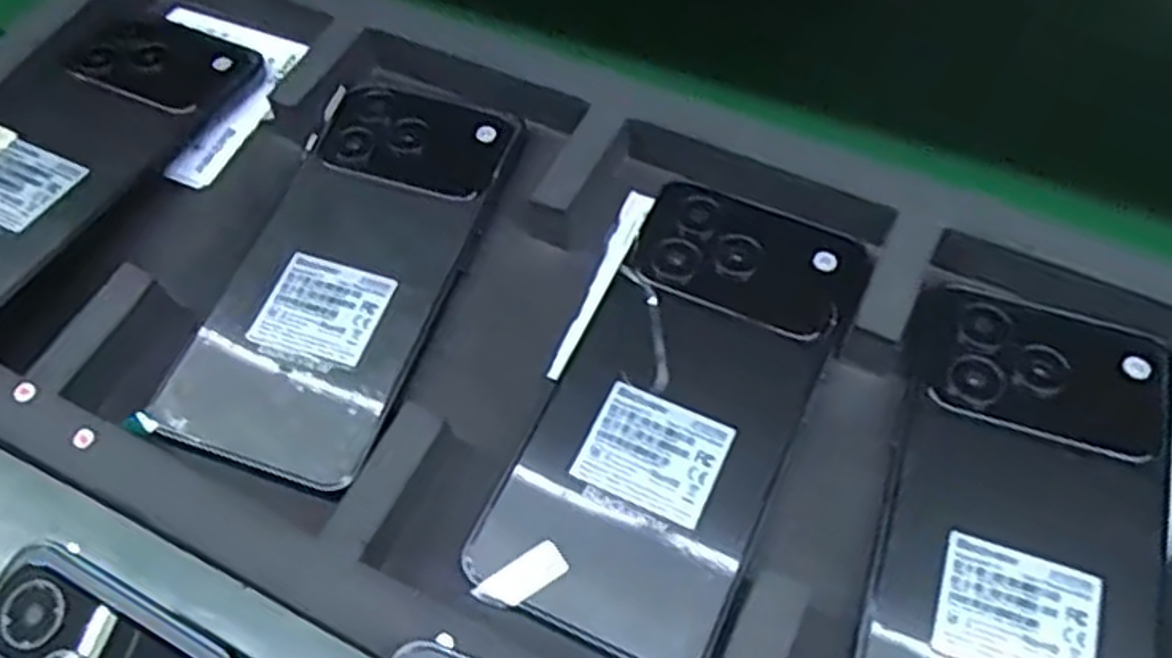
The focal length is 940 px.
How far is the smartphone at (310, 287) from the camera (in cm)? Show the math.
Edges: (427, 92), (240, 466)
True size across the view ≈ 14.6 cm
Size in pixels = √((427 - 240)² + (466 - 92)²) = 418 px
Distance from the camera = focal length × true size / size in pixels = 940 × 14.6 / 418 = 32.8 cm
